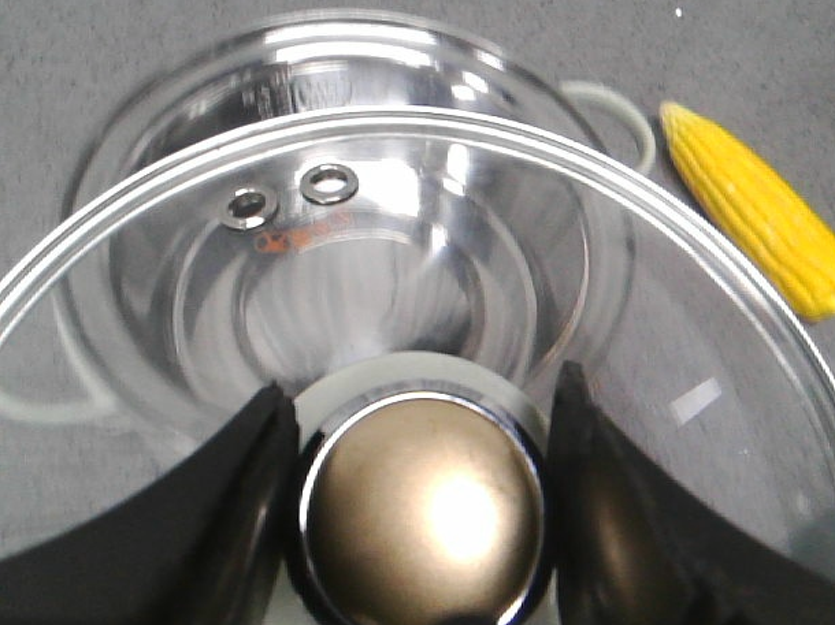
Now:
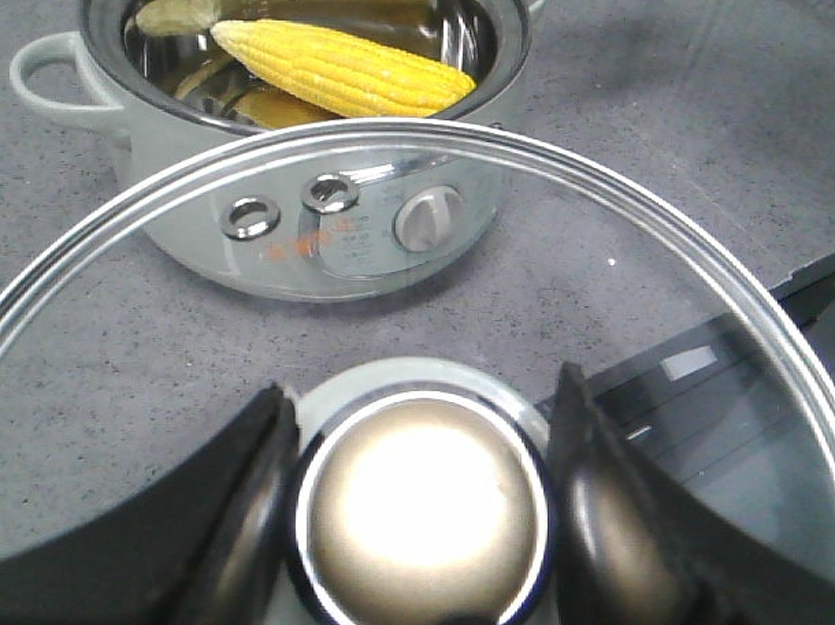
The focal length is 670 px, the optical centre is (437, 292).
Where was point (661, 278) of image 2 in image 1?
[754, 471]
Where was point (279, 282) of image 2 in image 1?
hidden
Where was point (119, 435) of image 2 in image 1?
out of view
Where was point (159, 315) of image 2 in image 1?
hidden
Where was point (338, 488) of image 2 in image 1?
moved
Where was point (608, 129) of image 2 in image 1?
hidden
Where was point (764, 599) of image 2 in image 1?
on the gripper
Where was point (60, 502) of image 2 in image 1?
out of view
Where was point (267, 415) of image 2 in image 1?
on the gripper
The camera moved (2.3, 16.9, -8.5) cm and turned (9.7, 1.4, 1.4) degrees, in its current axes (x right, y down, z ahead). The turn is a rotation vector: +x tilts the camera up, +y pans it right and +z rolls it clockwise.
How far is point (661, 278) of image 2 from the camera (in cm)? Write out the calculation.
Same point in image 1: (754, 471)
Lens distortion: small
With the camera's turn undone = (754, 471) rotated by (-9.7, -1.4, -1.4) degrees = (759, 588)
Disparity in y = 588 - 278 = 310 px
Pixels from centre = 588 - 292 = 296 px
Depth = (focal length * move down - pixels from centre * move ahead) / disparity = (670 * 16.9 - 296 * (-8.5)) / 310 = (11323 - (-2516)) / 310 = 13839 / 310 = 44.6 cm
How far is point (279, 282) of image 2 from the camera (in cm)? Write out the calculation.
Same point in image 1: hidden, so can't triangulate
Depth by eye: about 36.4 cm
